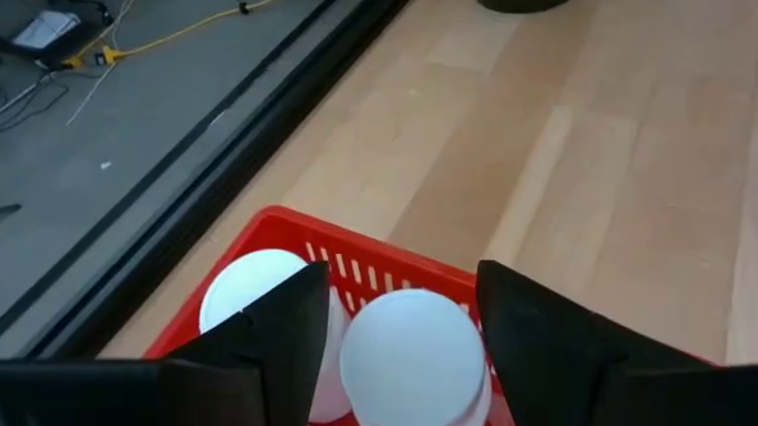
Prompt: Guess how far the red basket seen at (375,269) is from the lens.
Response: The red basket seen at (375,269) sits about 14.0 centimetres away.

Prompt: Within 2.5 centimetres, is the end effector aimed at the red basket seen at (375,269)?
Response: Yes.

